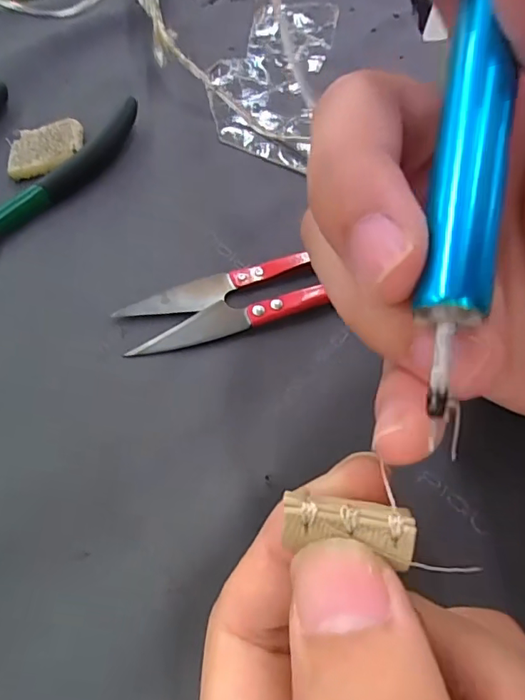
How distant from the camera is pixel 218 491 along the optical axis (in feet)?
0.460

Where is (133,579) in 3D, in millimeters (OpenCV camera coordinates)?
(-34, 60, 126)

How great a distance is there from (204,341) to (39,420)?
0.193 ft

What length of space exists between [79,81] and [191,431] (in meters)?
0.201

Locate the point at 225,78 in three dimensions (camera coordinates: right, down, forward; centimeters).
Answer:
(-1.9, -13.2, 24.7)

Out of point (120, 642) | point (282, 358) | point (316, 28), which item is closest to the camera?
point (120, 642)

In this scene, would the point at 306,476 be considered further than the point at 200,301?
No

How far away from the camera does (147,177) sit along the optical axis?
0.693 feet

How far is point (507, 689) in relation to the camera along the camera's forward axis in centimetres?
8.0

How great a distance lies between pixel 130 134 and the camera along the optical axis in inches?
8.71

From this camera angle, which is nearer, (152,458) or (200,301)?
(152,458)

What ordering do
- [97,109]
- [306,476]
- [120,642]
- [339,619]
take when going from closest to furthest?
[339,619], [120,642], [306,476], [97,109]

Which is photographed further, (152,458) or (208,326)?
(208,326)

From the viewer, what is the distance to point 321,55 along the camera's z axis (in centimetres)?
26.1

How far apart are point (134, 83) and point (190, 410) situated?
180 mm

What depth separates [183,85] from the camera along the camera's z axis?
0.241 metres

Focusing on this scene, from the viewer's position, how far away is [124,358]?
0.163m

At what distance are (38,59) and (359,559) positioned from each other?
0.943ft

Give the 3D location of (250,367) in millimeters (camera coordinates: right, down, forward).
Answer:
(-4, 6, 163)

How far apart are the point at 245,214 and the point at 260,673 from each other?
162mm

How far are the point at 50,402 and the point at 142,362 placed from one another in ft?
0.106

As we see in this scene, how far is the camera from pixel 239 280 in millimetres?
179

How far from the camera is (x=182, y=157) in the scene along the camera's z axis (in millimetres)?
221
